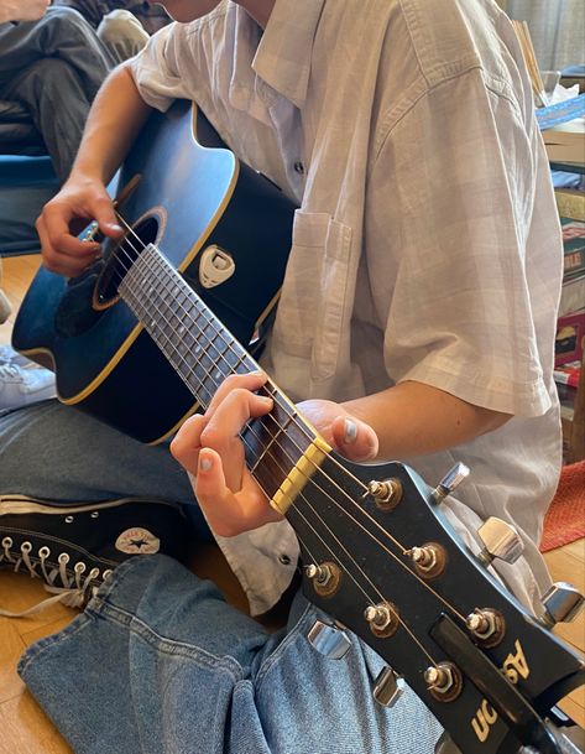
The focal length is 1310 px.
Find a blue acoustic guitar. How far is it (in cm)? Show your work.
Pixel: (196, 243)
Endpoints: (77, 406), (235, 159)
Size in pixels = sqrt((235 - 77)**2 + (406 - 159)**2) = 293 px
Physical size ~ 28.6 cm
Distance from the camera = focal length * physical size / size in pixels = 1310 * 28.6 / 293 = 127.9 cm
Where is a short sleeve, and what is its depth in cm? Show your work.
Pixel: (465, 247)
Endpoints: (453, 81), (480, 405)
Size in pixels = sqrt((480 - 453)**2 + (405 - 81)**2) = 325 px
Physical size ~ 25.0 cm
Distance from the camera = focal length * physical size / size in pixels = 1310 * 25.0 / 325 = 100.8 cm
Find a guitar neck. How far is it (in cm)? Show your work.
Pixel: (213, 365)
Endpoints: (136, 259), (304, 479)
Size in pixels = sqrt((304 - 136)**2 + (479 - 259)**2) = 277 px
Physical size ~ 22.4 cm
Distance from the camera = focal length * physical size / size in pixels = 1310 * 22.4 / 277 = 105.9 cm
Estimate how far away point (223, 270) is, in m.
1.203
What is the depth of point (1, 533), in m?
1.390
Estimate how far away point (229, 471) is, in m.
0.909
